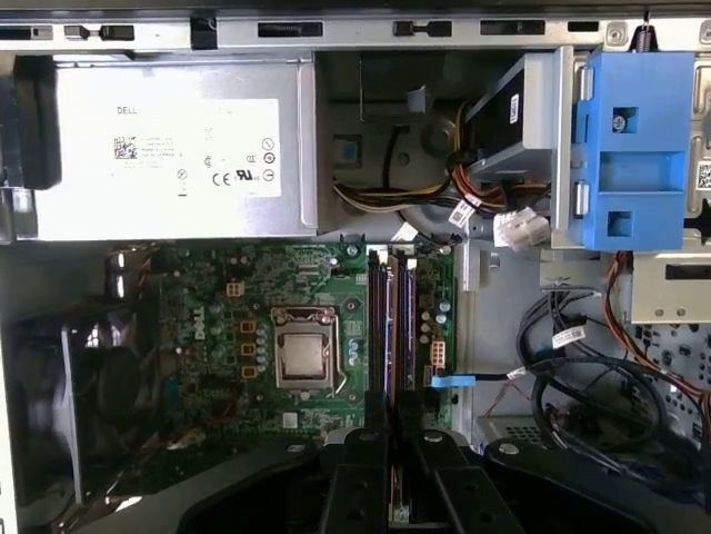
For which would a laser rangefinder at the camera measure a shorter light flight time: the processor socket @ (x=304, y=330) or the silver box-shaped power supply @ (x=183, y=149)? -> the silver box-shaped power supply
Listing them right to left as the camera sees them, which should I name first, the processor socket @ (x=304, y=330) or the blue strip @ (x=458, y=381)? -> the blue strip
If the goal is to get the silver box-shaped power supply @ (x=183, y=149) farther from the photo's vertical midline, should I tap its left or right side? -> right
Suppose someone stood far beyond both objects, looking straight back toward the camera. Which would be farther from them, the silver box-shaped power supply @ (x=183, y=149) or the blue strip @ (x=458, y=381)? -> the silver box-shaped power supply
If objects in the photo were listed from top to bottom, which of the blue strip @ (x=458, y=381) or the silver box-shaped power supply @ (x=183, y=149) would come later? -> the blue strip
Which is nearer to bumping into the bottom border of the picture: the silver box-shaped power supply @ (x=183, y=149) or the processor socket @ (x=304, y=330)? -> the processor socket
